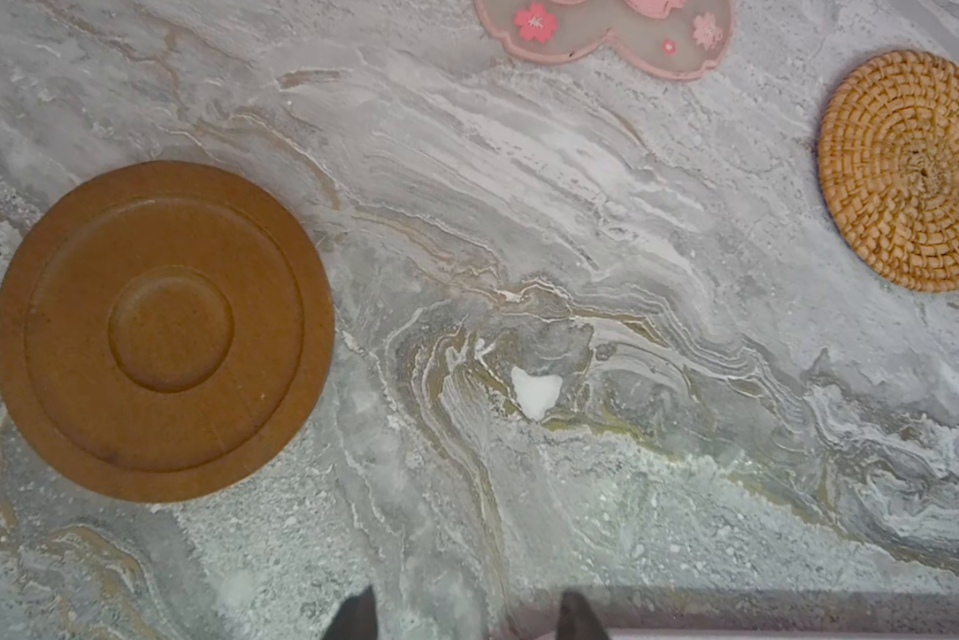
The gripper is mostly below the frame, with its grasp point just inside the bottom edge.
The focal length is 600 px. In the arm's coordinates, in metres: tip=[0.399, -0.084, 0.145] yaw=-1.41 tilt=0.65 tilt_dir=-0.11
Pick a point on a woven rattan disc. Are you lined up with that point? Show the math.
Woven rattan disc: pixel (918, 158)
Spot straight below the gripper: (397, 485)
Error right in the picture ≈ 0.238 m
Error up in the picture ≈ 0.132 m
Picture right, in the arm's axes = (cos(yaw), sin(yaw)) = (cos(-1.41), sin(-1.41)) = (0.160, -0.987)
Picture up, in the arm's axes = (-sin(yaw), cos(yaw)) = (0.987, 0.160)
Move = error right * picture right + error up * picture up = 0.238 * (0.160, -0.987) + 0.132 * (0.987, 0.160) = (0.168, -0.214) m
New position = tip + move = (0.399, -0.084) + (0.168, -0.214) = (0.567, -0.298) m
Length of the move = sqrt(0.168^2 + (-0.214)^2) = 0.272 m
Lined up (within 0.02 m)? 0.272 >= 0.02, so no
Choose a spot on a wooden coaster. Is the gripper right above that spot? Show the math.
Wooden coaster: pixel (164, 303)
Spot straight below the gripper: (397, 485)
Error right in the picture ≈ -0.083 m
Error up in the picture ≈ 0.061 m
Picture right, in the arm's axes = (cos(yaw), sin(yaw)) = (cos(-1.41), sin(-1.41)) = (0.160, -0.987)
Picture up, in the arm's axes = (-sin(yaw), cos(yaw)) = (0.987, 0.160)
Move = error right * picture right + error up * picture up = -0.083 * (0.160, -0.987) + 0.061 * (0.987, 0.160) = (0.047, 0.092) m
New position = tip + move = (0.399, -0.084) + (0.047, 0.092) = (0.446, 0.008) m
Length of the move = sqrt(0.047^2 + 0.092^2) = 0.103 m
Lined up (within 0.02 m)? 0.103 >= 0.02, so no
